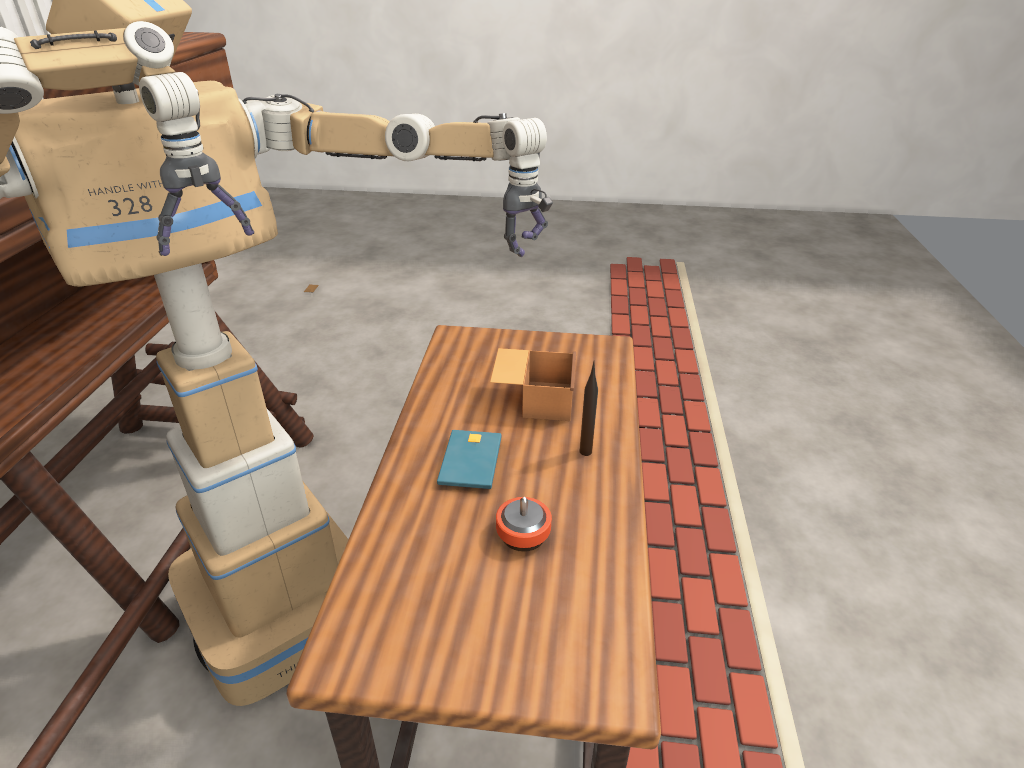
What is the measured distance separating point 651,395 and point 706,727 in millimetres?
1569

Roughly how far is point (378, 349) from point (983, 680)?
9.143ft

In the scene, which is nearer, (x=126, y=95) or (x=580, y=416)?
(x=126, y=95)

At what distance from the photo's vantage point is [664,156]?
5063 millimetres

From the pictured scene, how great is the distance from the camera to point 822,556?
235.2 centimetres

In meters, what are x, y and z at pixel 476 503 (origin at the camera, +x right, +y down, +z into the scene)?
(-0.075, 0.254, 1.411)

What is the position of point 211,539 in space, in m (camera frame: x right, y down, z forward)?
(-0.778, 0.403, 1.720)

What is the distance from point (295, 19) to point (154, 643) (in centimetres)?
443.0

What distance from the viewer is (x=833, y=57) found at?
179.71 inches

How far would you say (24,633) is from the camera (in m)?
2.081

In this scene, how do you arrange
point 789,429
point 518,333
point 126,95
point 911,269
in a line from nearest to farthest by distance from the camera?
point 126,95 → point 518,333 → point 789,429 → point 911,269

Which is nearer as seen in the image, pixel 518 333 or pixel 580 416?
pixel 580 416

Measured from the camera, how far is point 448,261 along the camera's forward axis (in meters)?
4.369

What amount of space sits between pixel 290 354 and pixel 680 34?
343.5 cm

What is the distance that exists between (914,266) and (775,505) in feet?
8.900

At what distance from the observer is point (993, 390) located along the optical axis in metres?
3.196

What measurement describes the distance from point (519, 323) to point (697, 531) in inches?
65.96

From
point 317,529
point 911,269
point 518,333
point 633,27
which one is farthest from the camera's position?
point 633,27

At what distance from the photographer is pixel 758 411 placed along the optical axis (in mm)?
3048

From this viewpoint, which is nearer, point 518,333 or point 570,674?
point 570,674

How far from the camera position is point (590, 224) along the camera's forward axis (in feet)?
16.130

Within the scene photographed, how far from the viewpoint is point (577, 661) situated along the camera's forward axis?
3.644 ft

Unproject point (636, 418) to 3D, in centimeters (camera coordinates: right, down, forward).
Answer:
(31.1, 8.6, 165.7)
